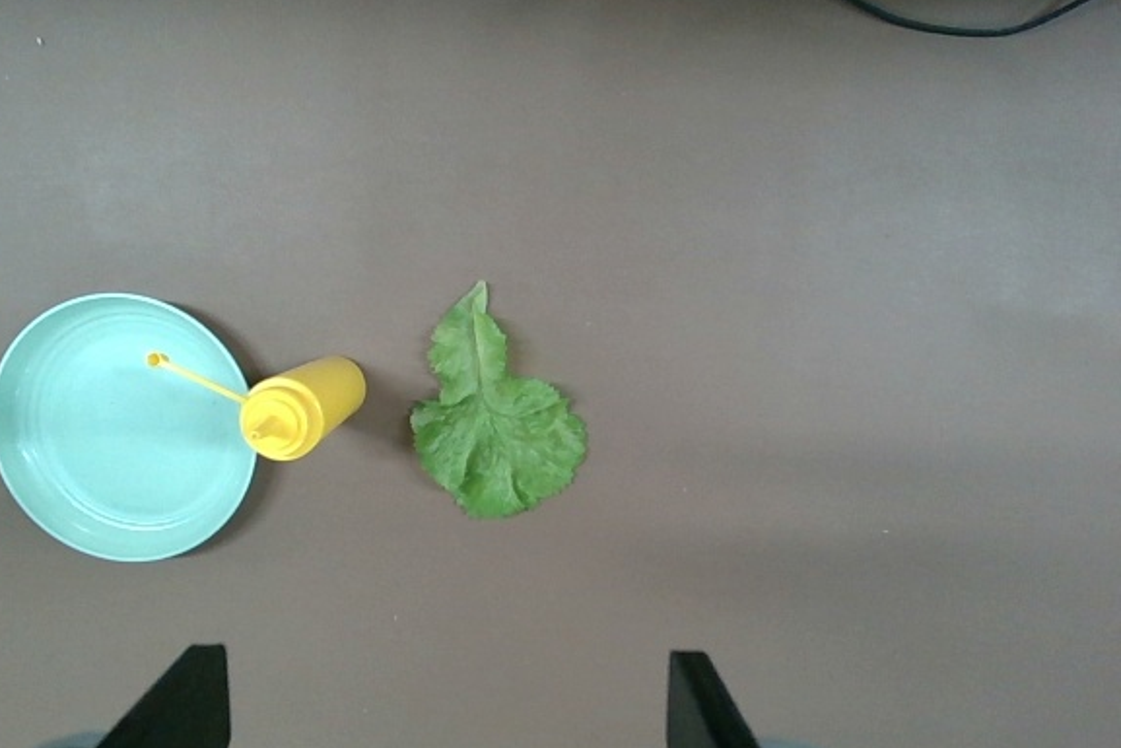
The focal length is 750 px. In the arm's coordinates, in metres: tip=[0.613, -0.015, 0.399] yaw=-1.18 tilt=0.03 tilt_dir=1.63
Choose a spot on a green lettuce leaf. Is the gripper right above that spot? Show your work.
Green lettuce leaf: pixel (502, 440)
Going straight down, the gripper lands at: (499, 419)
Gap right in the picture ≈ 0.002 m
Gap up in the picture ≈ -0.016 m
Picture right, in the arm's axes = (cos(yaw), sin(yaw)) = (cos(-1.18), sin(-1.18)) = (0.381, -0.925)
Picture up, in the arm's axes = (-sin(yaw), cos(yaw)) = (0.925, 0.381)
Move = gap right · picture right + gap up · picture up = 0.002 · (0.381, -0.925) + (-0.016) · (0.925, 0.381) = (-0.014, -0.008) m
New position = tip + move = (0.613, -0.015) + (-0.014, -0.008) = (0.599, -0.023) m
Distance to move = √((-0.014)² + (-0.008)²) = 0.016 m
Lined up (within 0.02 m)? 0.016 < 0.02, so yes
